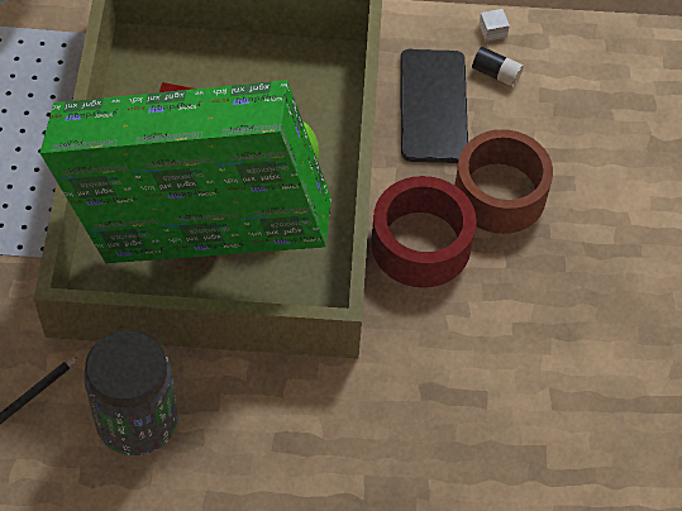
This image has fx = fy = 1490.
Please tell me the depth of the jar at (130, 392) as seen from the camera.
4.2 ft.
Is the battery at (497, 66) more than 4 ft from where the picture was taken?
Yes.
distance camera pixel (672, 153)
5.2 ft.
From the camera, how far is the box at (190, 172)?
4.3 ft.
